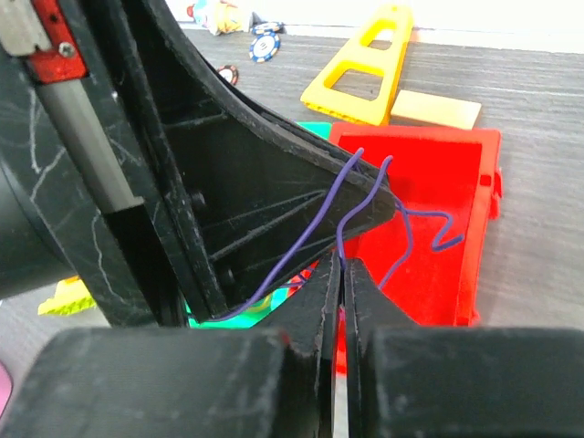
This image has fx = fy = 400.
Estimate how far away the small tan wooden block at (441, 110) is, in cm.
35.3
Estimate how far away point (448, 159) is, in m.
0.279
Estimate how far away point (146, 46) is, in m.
0.089
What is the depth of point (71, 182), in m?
0.083
